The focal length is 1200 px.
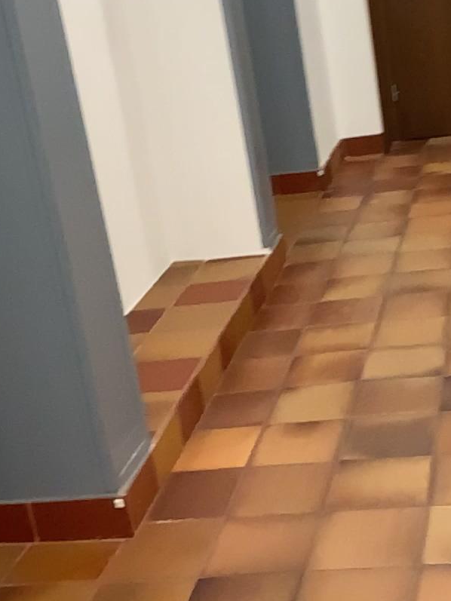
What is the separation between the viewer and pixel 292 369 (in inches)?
146

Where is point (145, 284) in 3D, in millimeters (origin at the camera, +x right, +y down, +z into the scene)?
(-299, -60, 4522)

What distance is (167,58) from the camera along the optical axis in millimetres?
4459

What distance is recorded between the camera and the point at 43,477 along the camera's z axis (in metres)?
2.98

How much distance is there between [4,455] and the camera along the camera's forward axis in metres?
2.98

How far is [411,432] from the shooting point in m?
3.19

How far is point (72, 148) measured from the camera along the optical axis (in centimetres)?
279

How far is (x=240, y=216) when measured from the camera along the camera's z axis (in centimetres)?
464

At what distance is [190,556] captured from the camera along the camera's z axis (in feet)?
9.21

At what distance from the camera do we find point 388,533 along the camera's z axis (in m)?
2.73
